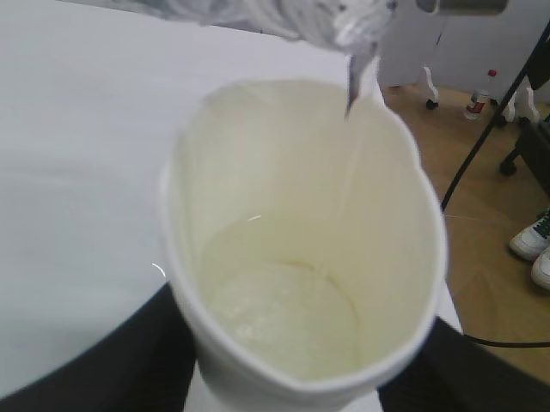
The estimated depth of point (455,241) from the camera is 49.9 inches.
How much farther point (527,349) is than point (114,281) from the camera: 31.2 inches.
The camera's distance to point (546,211) comes out to 49.7 inches.
